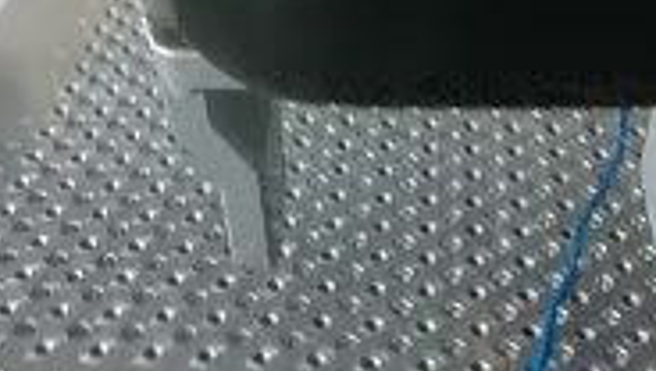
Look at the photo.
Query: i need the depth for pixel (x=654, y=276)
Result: Roughly 16.9 in.
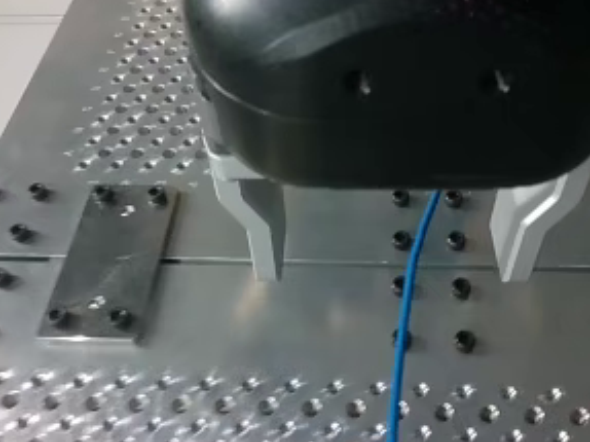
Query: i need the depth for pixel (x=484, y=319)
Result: Roughly 11.9 in.
